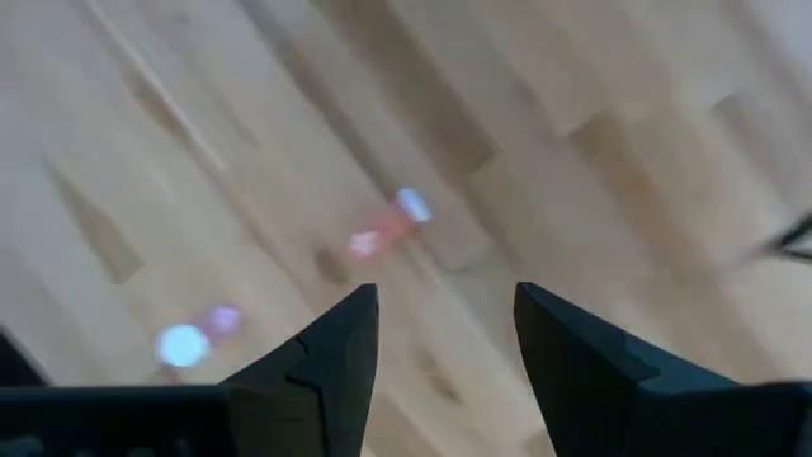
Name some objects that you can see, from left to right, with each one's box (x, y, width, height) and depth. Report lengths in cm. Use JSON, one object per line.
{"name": "purple bottle with white cap", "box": [156, 305, 86, 62], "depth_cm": 32.7}
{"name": "red bottle", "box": [348, 188, 85, 72], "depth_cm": 30.9}

